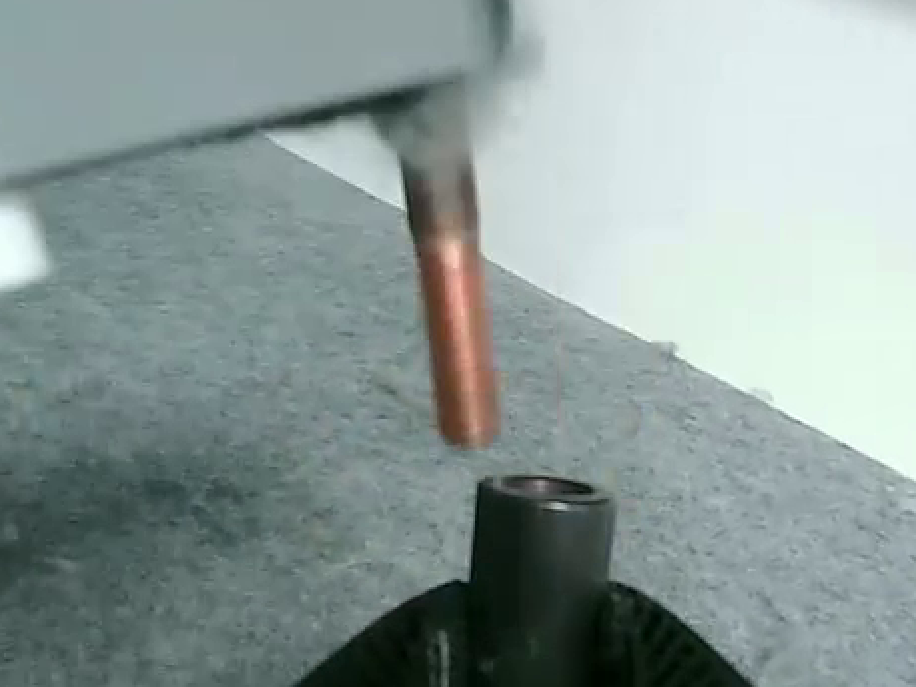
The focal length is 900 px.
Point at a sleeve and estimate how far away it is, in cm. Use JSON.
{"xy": [535, 618], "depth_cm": 11.8}
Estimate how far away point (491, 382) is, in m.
0.122
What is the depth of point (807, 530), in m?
0.398
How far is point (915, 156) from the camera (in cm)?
41.4
